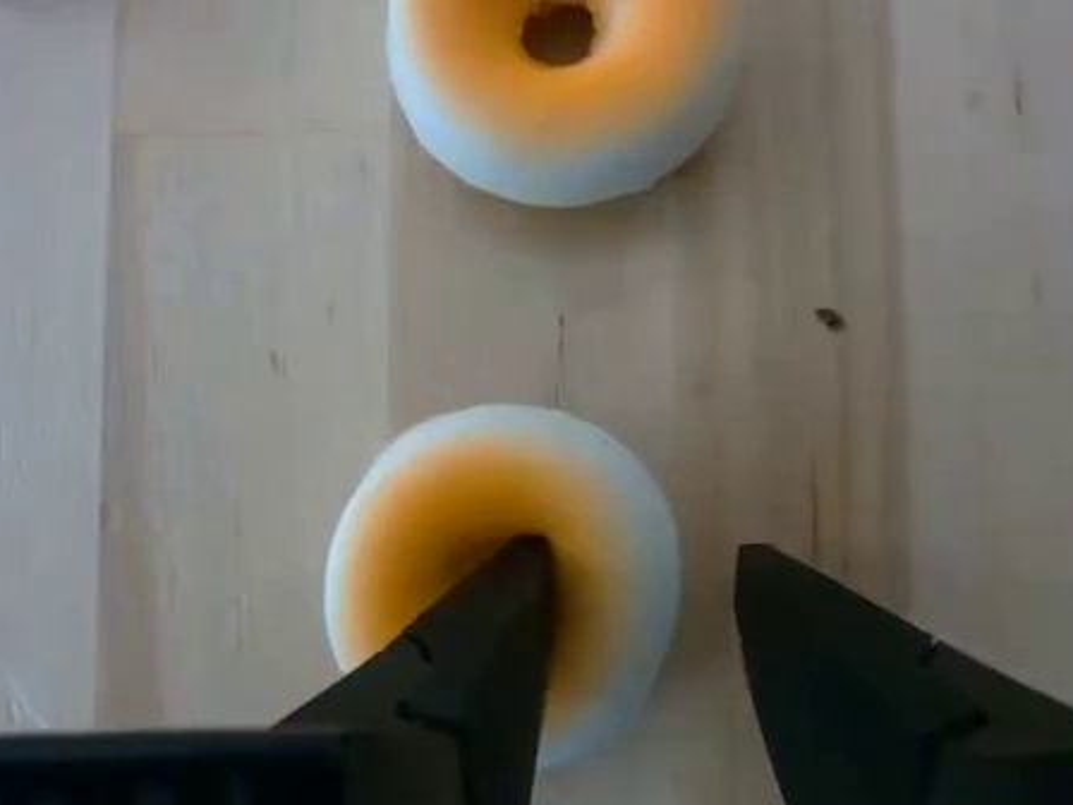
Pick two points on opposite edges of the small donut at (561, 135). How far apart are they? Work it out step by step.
Physical size ~ 4.6 cm
Edge pixels: (398, 103), (729, 103)
Apparent size = 729 - 398 = 331 px
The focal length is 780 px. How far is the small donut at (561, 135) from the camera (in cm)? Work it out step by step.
Distance = focal length * physical size / apparent size = 780 * 4.6 / 331 = 10.8 cm
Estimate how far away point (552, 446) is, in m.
0.103
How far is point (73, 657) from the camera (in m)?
0.119
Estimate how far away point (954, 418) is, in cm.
11.9
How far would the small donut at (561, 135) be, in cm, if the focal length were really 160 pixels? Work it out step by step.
Distance = focal length * physical size / apparent size = 160 * 4.6 / 331 = 2.2 cm
